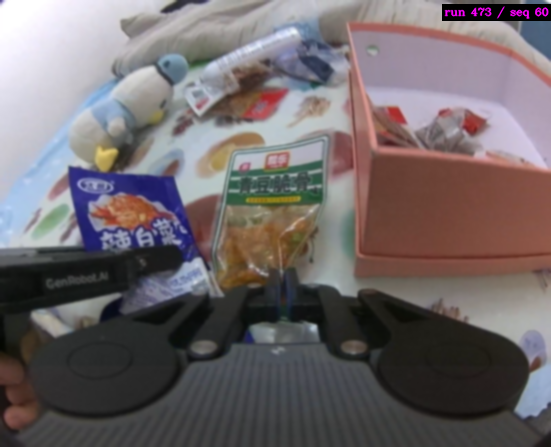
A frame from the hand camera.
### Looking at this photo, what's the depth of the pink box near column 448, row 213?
Roughly 11.6 cm from the viewpoint.

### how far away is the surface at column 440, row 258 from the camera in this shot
14.9 cm.

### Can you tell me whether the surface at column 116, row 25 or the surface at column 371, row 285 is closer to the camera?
That's the surface at column 371, row 285.

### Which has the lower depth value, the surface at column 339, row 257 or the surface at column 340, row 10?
It's the surface at column 339, row 257.

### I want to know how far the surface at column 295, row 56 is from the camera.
Its depth is about 39.6 cm.

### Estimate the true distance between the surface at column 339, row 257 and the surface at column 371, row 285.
Just about 3.6 cm.

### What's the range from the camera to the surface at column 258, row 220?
Approximately 18.0 cm.

